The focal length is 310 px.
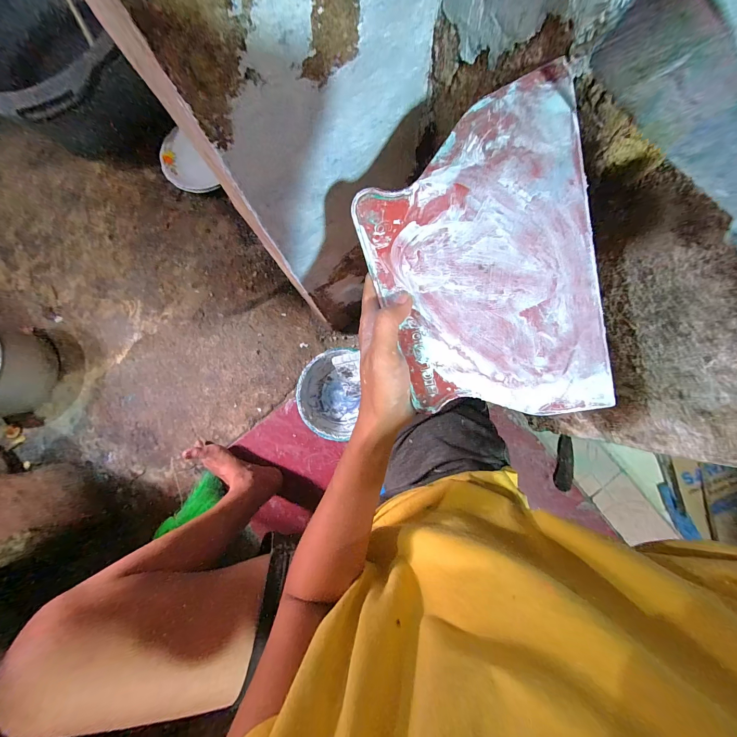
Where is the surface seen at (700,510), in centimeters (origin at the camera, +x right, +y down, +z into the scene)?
(85.6, 36.5, 79.8)

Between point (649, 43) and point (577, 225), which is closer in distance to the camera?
point (649, 43)

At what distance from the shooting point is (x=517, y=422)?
741 mm

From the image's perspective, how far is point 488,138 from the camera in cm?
19.0

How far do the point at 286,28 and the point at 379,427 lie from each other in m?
0.239

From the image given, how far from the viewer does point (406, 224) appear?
0.222m

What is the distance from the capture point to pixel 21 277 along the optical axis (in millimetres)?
876

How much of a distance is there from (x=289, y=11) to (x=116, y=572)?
1.715 ft

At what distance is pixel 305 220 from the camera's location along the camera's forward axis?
0.999 ft

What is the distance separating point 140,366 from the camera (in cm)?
79.1

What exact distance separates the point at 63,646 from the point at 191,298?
0.718 meters

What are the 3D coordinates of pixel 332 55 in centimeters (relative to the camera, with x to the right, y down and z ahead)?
(-2.0, -17.8, 17.6)

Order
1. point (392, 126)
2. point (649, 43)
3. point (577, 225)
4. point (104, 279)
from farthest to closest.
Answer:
point (104, 279), point (392, 126), point (577, 225), point (649, 43)

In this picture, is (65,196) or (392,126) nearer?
(392,126)

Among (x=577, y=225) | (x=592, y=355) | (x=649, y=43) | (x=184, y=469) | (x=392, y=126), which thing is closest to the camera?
(x=649, y=43)

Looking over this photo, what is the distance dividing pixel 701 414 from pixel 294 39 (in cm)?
45.8

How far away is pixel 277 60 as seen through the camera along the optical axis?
0.531ft

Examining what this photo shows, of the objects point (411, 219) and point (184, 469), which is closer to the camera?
point (411, 219)

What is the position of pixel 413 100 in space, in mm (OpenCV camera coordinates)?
(37, -221, 256)

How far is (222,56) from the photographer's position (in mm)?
146

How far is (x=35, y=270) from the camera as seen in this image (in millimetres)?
876

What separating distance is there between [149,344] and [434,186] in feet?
2.808

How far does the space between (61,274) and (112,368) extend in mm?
332
